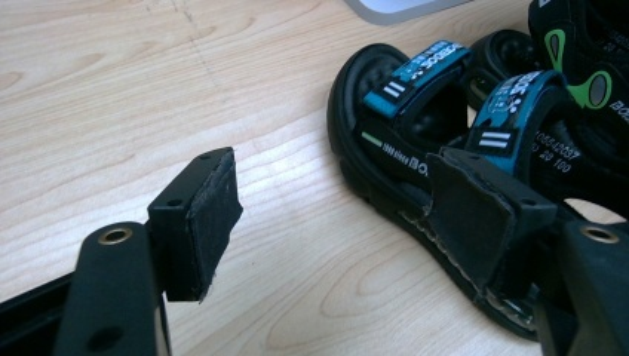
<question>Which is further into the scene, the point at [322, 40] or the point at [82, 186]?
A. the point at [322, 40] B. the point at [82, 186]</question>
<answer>A</answer>
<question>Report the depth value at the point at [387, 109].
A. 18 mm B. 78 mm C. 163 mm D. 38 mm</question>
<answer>C</answer>
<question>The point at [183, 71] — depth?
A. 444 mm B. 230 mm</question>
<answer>B</answer>
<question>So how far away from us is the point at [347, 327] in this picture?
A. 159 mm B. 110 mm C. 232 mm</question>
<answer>A</answer>
